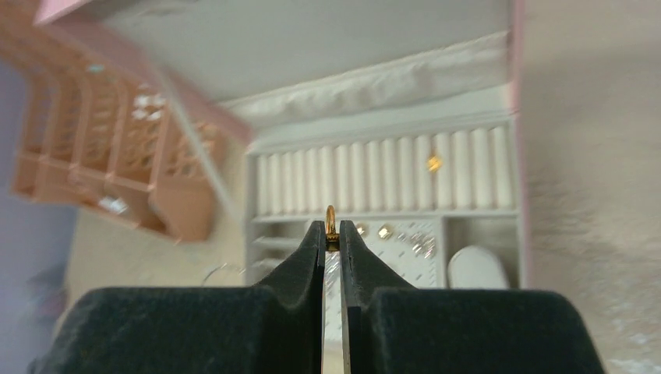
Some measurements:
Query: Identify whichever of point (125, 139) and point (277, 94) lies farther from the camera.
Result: Point (125, 139).
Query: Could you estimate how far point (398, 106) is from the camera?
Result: Approximately 25.4 centimeters.
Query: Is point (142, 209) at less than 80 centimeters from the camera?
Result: Yep.
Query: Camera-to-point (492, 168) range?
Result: Approximately 23.6 centimeters.
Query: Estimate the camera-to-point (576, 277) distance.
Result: Approximately 26.5 centimeters.
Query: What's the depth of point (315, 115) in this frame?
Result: Approximately 27.5 centimeters.
